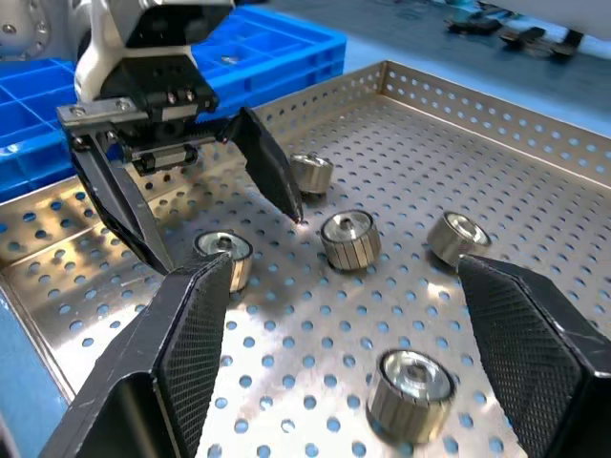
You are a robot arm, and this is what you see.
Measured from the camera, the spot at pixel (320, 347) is 21 cm away.
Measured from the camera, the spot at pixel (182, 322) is 7 cm away.
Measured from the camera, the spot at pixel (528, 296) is 7 cm away.
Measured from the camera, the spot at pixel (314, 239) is 27 cm away.
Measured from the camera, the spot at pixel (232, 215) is 28 cm away.
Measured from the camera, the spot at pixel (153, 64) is 18 cm away.
